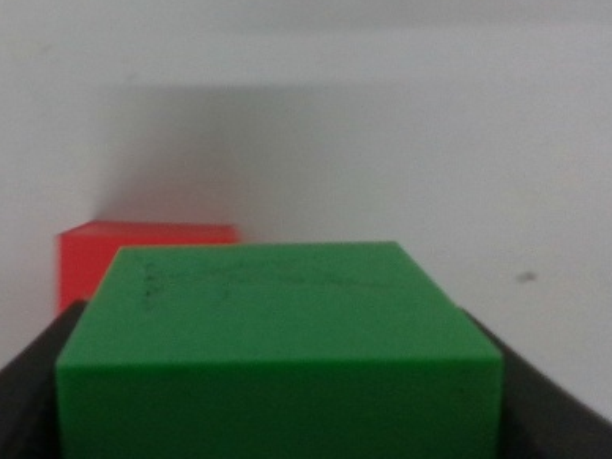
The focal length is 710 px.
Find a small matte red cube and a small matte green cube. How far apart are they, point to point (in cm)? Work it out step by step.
Small matte red cube: pixel (90, 243), depth ≈ 20.7 cm
Small matte green cube: pixel (270, 350), depth ≈ 8.6 cm
Gap across the image ≈ 4.4 cm
Depth gap = 20.7 - 8.6 = 12.1 cm
Total distance = √(gap across the image² + depth gap²) = √(4.4² + 12.1²) = 12.9 cm
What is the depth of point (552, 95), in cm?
24.6
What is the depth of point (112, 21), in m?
0.244
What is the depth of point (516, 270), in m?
0.248
